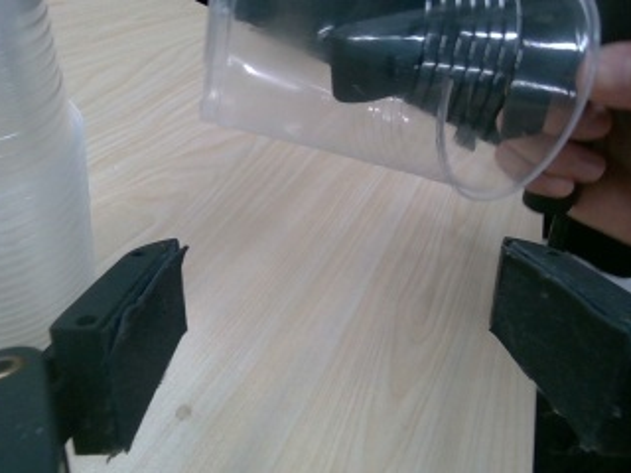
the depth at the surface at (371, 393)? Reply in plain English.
It's about 21.0 cm away.
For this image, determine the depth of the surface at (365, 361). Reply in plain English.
That's 22.2 cm.
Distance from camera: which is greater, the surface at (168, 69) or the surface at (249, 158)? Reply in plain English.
It would be the surface at (168, 69).
